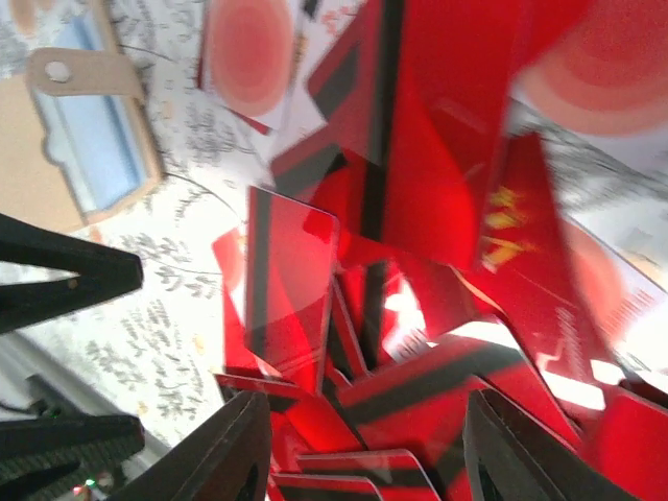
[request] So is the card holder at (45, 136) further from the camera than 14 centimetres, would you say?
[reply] Yep
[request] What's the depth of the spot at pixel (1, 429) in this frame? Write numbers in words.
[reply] Eleven centimetres
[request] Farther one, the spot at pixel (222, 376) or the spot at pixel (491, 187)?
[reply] The spot at pixel (222, 376)
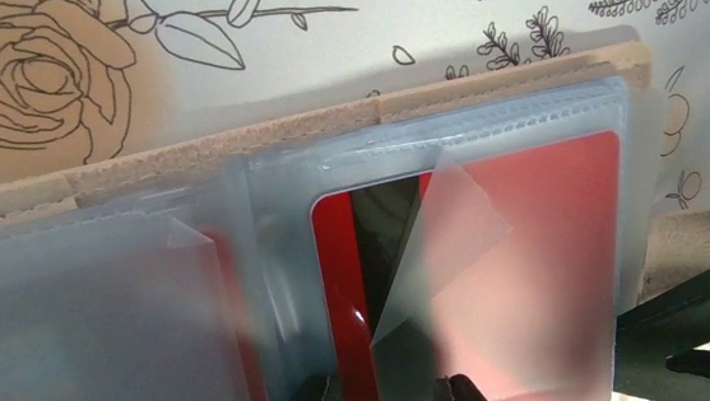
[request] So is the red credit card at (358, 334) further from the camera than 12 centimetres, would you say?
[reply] Nope
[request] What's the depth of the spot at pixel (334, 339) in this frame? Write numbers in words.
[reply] Nine centimetres
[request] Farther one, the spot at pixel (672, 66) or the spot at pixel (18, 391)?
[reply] The spot at pixel (672, 66)
